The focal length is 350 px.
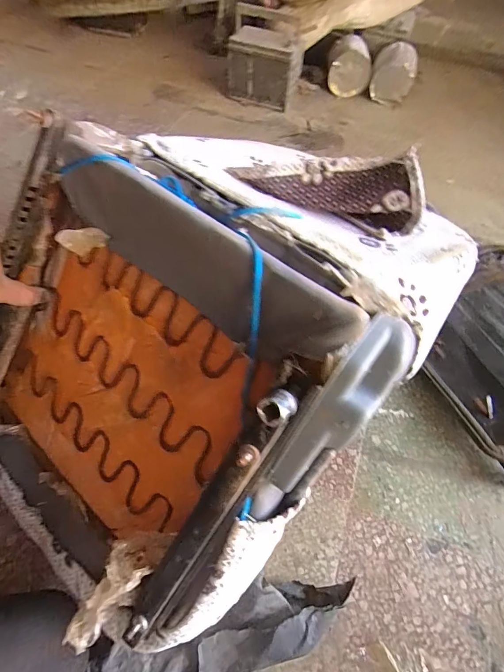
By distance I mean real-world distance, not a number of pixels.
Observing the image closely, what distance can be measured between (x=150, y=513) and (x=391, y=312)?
0.353 metres

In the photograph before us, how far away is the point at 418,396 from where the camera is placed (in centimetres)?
71.7

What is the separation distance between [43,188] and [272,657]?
647 millimetres

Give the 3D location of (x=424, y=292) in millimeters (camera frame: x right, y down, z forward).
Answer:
(189, -48, 389)

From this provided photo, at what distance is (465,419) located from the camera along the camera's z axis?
2.144ft

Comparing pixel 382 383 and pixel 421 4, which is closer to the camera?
pixel 382 383

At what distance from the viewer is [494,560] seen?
1.860 feet

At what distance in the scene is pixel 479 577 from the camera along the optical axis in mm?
553

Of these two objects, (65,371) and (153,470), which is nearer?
(153,470)

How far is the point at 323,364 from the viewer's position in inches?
10.67

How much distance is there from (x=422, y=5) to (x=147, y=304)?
1565mm

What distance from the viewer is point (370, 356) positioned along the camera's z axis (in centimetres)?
27.7

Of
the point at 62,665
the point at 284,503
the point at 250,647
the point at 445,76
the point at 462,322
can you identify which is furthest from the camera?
the point at 445,76

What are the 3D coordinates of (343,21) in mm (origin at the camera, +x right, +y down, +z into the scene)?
(316, -1090, 1228)

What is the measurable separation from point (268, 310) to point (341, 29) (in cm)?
148.9

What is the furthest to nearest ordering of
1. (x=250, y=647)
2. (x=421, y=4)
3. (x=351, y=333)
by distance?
(x=421, y=4)
(x=250, y=647)
(x=351, y=333)

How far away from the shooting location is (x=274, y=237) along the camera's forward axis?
0.363 meters

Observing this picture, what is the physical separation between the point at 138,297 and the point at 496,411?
2.269 ft

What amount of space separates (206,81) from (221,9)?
0.340 m

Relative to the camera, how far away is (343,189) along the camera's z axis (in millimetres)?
497

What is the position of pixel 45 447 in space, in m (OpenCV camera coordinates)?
(-0.289, 0.156, 0.497)

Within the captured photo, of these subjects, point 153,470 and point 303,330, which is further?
point 153,470

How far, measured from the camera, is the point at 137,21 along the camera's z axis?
1.439m
